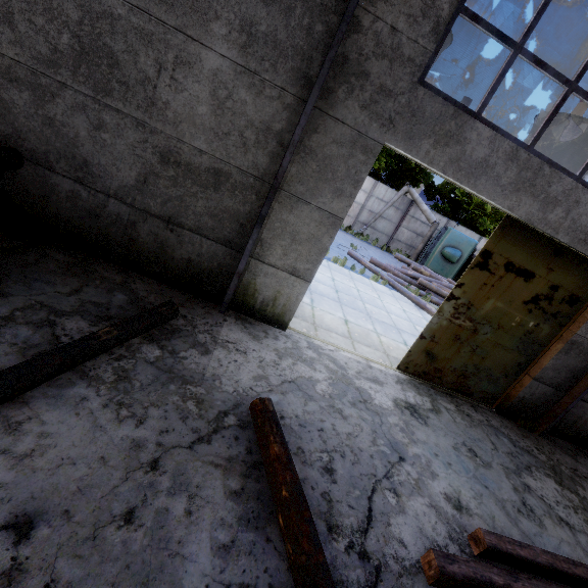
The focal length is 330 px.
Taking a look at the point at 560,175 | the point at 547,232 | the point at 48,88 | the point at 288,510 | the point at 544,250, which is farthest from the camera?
the point at 544,250

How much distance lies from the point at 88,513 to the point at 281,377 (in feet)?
9.98

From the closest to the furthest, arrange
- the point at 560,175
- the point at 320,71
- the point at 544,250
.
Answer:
1. the point at 320,71
2. the point at 560,175
3. the point at 544,250

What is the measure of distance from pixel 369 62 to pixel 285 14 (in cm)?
134

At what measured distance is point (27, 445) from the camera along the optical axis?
2.97 m

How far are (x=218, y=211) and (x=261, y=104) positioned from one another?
1.81 m

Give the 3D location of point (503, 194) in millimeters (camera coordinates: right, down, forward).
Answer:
(3646, -1731, 5562)

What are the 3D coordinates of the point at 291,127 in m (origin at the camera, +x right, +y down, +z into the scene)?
(-0.04, -2.63, 5.13)

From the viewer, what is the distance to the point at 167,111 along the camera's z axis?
16.5 ft

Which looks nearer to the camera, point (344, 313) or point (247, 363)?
point (247, 363)

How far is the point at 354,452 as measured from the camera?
15.1 ft

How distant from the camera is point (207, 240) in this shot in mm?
5879

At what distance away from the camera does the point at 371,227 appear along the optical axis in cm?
2276

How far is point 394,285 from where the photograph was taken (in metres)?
14.1

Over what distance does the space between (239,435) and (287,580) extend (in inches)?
59.3

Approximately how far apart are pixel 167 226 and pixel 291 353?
10.4 ft

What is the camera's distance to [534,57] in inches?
189

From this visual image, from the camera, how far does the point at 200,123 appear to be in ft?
16.7

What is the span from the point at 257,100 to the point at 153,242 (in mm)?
2954

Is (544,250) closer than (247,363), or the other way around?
(247,363)

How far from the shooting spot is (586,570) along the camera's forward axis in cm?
424

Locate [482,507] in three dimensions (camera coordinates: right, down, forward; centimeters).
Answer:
(279, 316, 476)

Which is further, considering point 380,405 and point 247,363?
point 380,405
